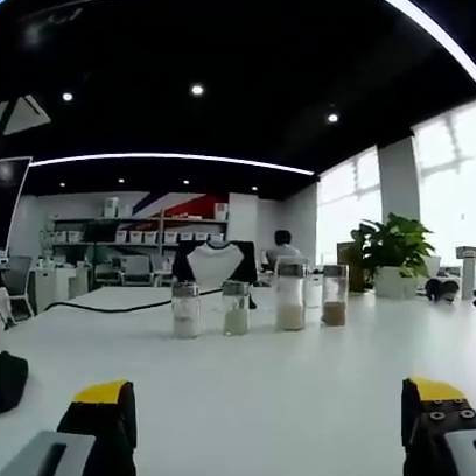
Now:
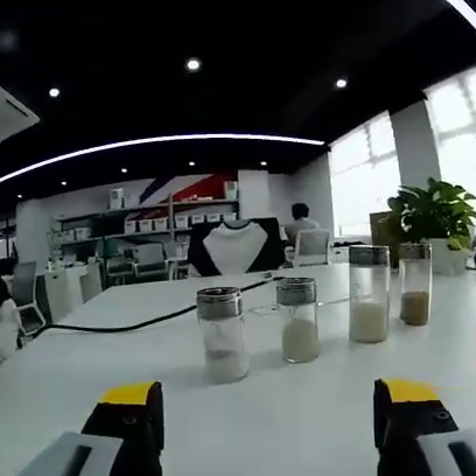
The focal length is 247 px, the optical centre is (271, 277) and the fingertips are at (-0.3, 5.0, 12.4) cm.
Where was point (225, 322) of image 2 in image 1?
[189, 301]
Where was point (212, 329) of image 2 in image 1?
[180, 306]
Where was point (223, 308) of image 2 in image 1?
[188, 291]
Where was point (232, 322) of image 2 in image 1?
[193, 302]
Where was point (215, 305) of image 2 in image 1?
[183, 288]
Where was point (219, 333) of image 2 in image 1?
[184, 308]
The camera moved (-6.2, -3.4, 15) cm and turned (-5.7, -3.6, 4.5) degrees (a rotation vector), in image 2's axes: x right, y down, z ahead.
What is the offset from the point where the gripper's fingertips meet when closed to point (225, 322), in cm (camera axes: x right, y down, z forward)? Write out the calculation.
Same point in image 1: (189, 301)
Lens distortion: small
Without the rotation = (189, 301) rotated by (5.7, 3.6, -4.5) degrees = (207, 282)
Shift in y = 282 - 322 = -40 px
Pixels from centre = 282 - 277 = 5 px
Depth = (focal length · move down - pixels from centre · move ahead) / shift = (247 · (-3.4) - 5 · 15) / (-40) = (-839.8 - 75) / (-40) = -914.8 / (-40) = 22.9 cm
Right of the camera = (x - centre x) · depth / focal length = (225 - 271) · 22.9 / 247 = -4.3 cm
Down from the camera = (y - centre y) · depth / focal length = (322 - 277) · 22.9 / 247 = 4.2 cm
From the fingertips = (right, down, depth) - fingertips = (-4.3, 4.2, 22.9) - (-0.3, 5.0, 12.4) = (-4.0, -0.8, 10.5) cm
If I closed now, would that point be between the fingertips? no
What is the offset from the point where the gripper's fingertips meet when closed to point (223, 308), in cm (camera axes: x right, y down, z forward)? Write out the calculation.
Same point in image 1: (188, 291)
Lens distortion: small
Without the rotation = (188, 291) rotated by (5.7, 3.6, -4.5) degrees = (205, 272)
Shift in y = 272 - 308 = -36 px
Pixels from centre = 272 - 277 = -5 px
Depth = (focal length · move down - pixels from centre · move ahead) / shift = (247 · (-3.4) - (-5) · 15) / (-36) = (-839.8 - (-75)) / (-36) = -764.8 / (-36) = 21.2 cm
Right of the camera = (x - centre x) · depth / focal length = (223 - 271) · 21.2 / 247 = -4.1 cm
Down from the camera = (y - centre y) · depth / focal length = (308 - 277) · 21.2 / 247 = 2.7 cm
From the fingertips = (right, down, depth) - fingertips = (-4.1, 2.7, 21.2) - (-0.3, 5.0, 12.4) = (-3.8, -2.3, 8.8) cm
If I closed now, would that point be between the fingertips? no
